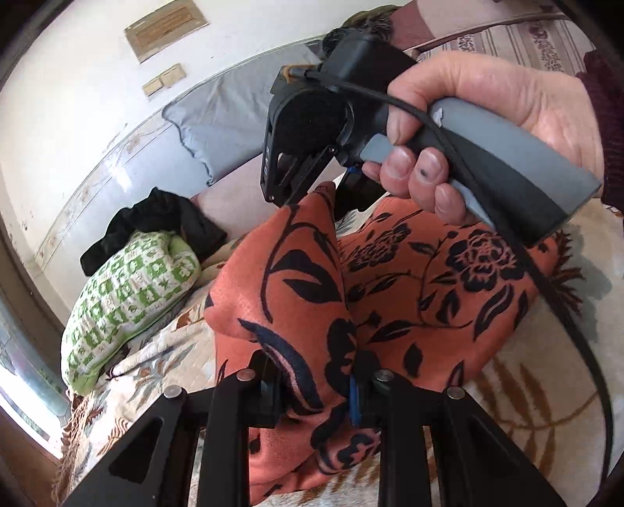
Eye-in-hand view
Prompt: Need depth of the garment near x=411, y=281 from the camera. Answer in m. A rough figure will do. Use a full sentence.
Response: Looking through the camera, the garment near x=411, y=281 is about 0.18 metres away.

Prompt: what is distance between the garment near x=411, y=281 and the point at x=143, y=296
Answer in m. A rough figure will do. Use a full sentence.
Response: The garment near x=411, y=281 and the point at x=143, y=296 are 0.49 metres apart.

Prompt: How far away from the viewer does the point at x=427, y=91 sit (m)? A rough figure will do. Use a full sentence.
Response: The point at x=427, y=91 lies at roughly 0.07 metres from the camera.

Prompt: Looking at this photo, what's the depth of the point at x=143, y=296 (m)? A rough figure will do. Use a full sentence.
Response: In camera coordinates, the point at x=143, y=296 has a depth of 0.40 metres.

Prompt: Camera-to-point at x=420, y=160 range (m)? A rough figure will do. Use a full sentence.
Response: The distance between the lens and the point at x=420, y=160 is 0.09 metres.

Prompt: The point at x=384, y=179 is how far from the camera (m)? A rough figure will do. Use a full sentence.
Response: The distance from the camera to the point at x=384, y=179 is 0.11 metres.

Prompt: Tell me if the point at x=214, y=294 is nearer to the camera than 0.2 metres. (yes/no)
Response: Yes

